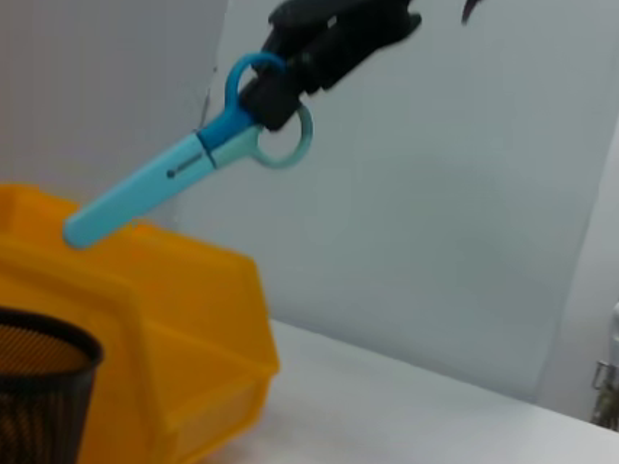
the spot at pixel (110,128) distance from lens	75.5 cm
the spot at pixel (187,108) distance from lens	88.3 cm
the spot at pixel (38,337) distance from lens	39.7 cm
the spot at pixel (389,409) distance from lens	71.4 cm
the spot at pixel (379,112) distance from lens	86.5 cm
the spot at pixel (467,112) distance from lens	84.2 cm
